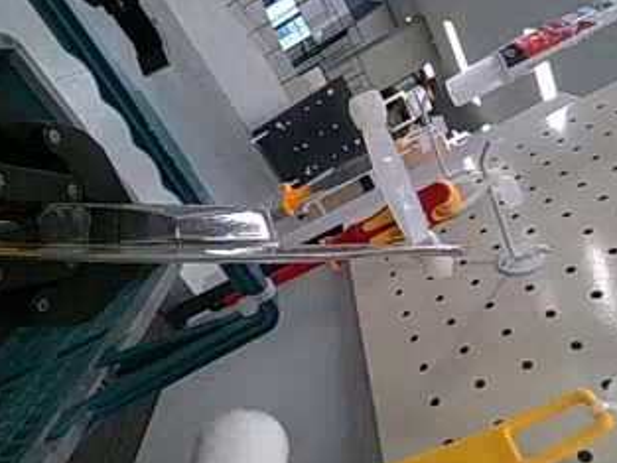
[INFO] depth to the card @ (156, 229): 10.5 centimeters
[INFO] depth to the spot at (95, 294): 11.9 centimeters
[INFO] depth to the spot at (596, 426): 12.6 centimeters
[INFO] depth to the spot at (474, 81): 40.9 centimeters
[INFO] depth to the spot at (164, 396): 47.7 centimeters
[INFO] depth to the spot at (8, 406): 26.2 centimeters
